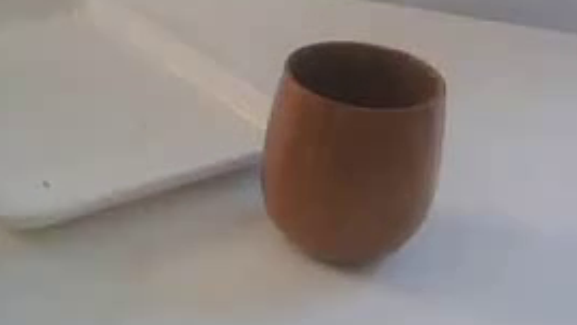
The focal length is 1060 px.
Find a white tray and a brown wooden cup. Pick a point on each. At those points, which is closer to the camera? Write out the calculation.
White tray: at (39, 97), depth ≈ 53.8 cm
Brown wooden cup: at (356, 130), depth ≈ 39.8 cm
Depths: 39.8 < 53.8
Closer to the camera: brown wooden cup
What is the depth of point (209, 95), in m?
0.562
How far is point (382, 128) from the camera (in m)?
0.399
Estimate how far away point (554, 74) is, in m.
0.649
